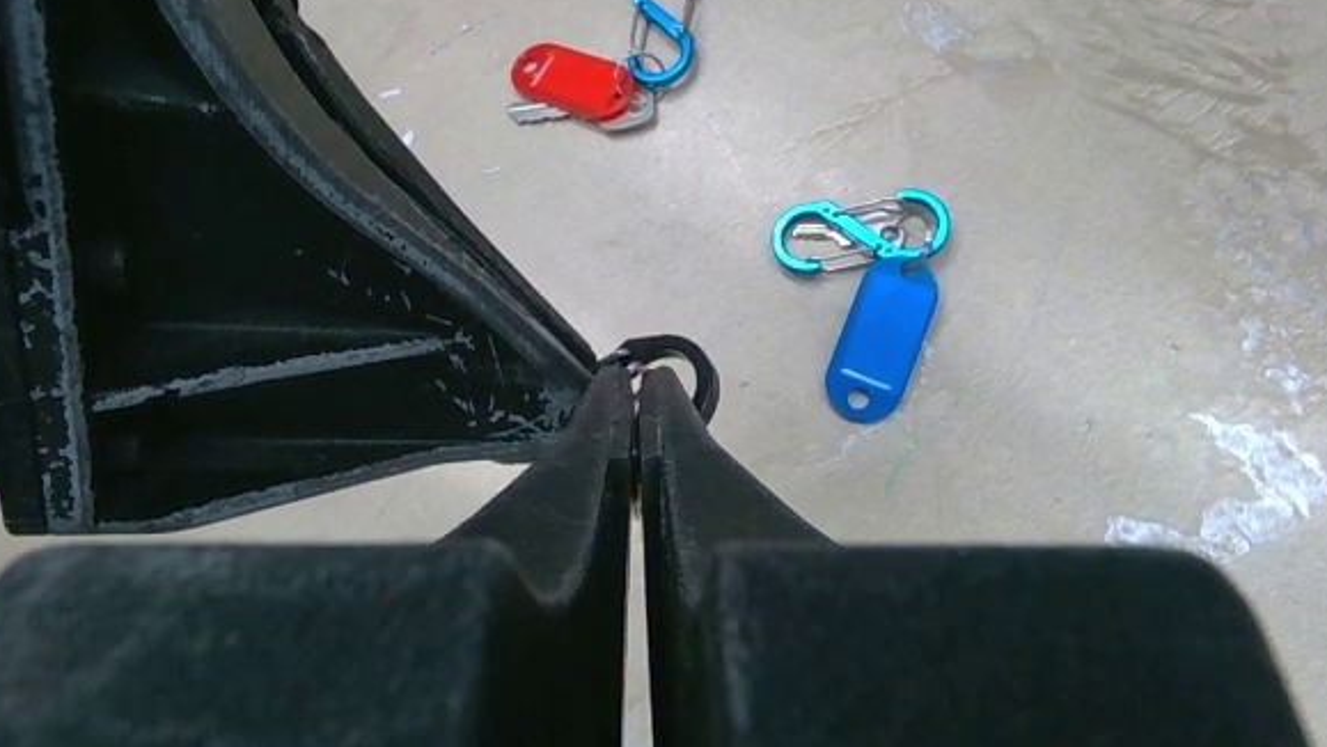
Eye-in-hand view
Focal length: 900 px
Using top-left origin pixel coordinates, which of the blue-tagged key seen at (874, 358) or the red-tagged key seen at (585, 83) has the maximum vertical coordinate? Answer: the blue-tagged key
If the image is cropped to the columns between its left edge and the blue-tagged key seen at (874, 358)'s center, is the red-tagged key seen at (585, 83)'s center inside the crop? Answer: yes
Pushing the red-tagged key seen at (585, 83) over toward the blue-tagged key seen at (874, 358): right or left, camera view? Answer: right
